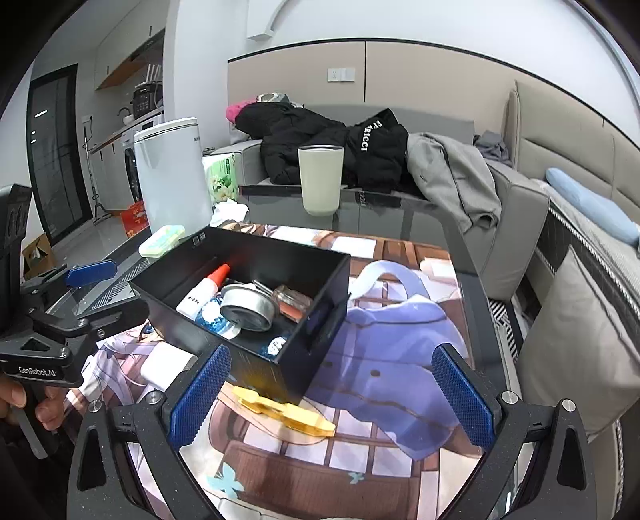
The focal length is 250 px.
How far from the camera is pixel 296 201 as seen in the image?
0.53 m

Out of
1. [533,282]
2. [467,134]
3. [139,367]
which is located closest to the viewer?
[139,367]

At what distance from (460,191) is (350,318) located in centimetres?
73.5

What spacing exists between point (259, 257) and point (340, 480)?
21.4 centimetres

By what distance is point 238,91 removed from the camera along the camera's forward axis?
130.1cm

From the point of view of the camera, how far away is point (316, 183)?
0.42 meters

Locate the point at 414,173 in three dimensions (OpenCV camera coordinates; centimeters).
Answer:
(28.7, -36.2, 76.2)

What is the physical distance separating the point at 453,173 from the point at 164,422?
0.95 meters

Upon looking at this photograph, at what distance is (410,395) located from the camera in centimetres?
17.3

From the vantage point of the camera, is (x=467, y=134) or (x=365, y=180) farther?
(x=467, y=134)

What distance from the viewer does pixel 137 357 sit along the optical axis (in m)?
0.18

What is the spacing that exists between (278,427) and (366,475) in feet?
0.23

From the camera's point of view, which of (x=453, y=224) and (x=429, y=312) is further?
(x=453, y=224)

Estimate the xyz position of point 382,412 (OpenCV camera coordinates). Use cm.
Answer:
(3.8, 10.2, 16.3)

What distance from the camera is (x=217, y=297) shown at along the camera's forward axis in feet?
0.83

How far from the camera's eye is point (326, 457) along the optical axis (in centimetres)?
13.5

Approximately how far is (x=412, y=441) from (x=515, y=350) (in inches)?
31.93

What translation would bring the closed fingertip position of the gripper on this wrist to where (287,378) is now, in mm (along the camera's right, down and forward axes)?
(-27, 23, 6)

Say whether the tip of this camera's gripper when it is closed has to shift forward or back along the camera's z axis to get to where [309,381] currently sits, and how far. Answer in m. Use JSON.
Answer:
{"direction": "forward", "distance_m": 0.050}

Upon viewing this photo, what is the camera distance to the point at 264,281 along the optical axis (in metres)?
0.26

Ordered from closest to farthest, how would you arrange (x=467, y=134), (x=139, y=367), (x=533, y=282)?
(x=139, y=367), (x=533, y=282), (x=467, y=134)

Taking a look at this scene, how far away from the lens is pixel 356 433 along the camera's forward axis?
15.0cm

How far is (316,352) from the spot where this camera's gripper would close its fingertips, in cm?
5.2

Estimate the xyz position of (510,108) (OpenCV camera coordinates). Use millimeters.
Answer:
(1000, -945, 842)

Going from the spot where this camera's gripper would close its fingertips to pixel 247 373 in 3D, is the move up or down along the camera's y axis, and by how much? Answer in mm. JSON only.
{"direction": "down", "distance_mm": 25}

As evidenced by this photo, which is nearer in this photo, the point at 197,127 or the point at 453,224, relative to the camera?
the point at 197,127

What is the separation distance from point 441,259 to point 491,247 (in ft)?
1.92
